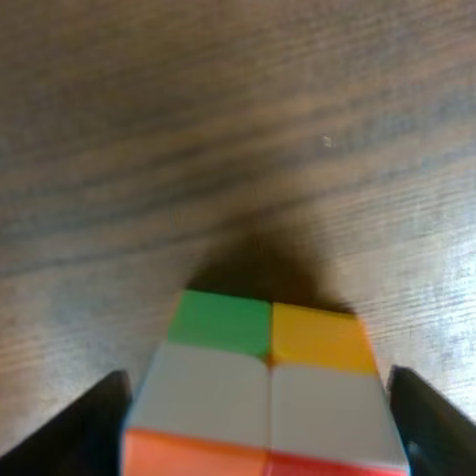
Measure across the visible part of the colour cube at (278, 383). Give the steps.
Physical size ≈ 4.8 cm
Opposite edges: (142, 383), (380, 383)
Apparent size = 380 − 142 = 238 px
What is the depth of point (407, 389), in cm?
8.1
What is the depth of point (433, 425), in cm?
7.0
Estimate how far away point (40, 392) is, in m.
0.134
